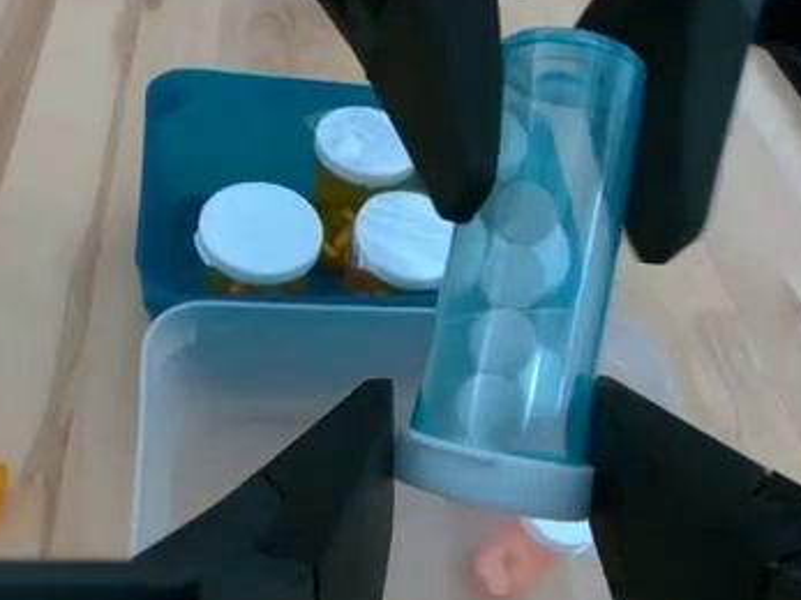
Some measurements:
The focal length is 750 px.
- the slim teal bottle width (real) (cm): 2.1
- the slim teal bottle overall length (cm): 6.4
- the slim teal bottle z distance from camera (cm): 8.9
